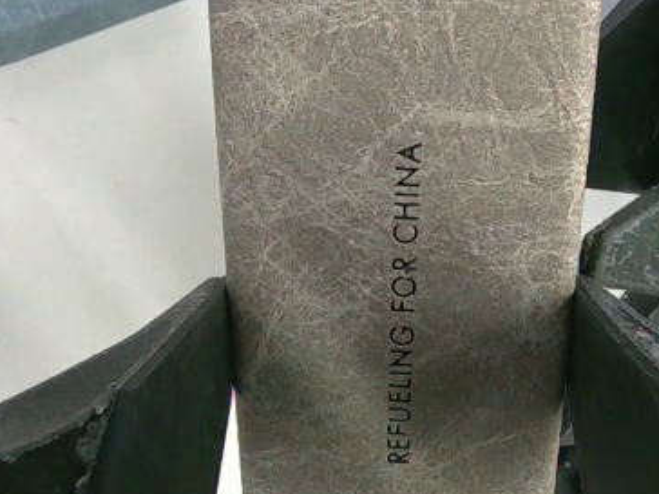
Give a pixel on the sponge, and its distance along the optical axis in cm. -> I'd need a view that shows the sponge, and this one doesn't.
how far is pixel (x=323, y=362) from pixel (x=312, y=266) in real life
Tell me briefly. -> Just about 1.8 centimetres.
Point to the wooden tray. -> The camera can't see the wooden tray from here.
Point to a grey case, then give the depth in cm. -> (x=401, y=241), 12.2 centimetres
